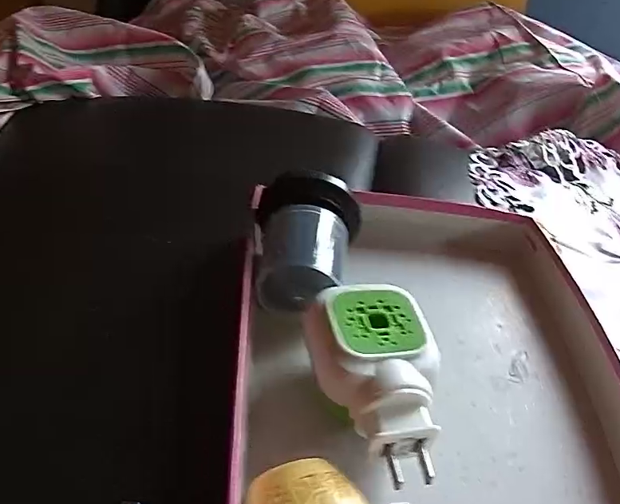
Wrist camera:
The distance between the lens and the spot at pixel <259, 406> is 20.5cm.
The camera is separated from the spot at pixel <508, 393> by 22.7cm.
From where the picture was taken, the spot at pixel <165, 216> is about 33.5cm away.
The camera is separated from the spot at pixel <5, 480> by 16.6cm.
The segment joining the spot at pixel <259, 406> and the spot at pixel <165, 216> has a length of 17.8cm.
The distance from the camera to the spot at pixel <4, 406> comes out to 19.6cm.
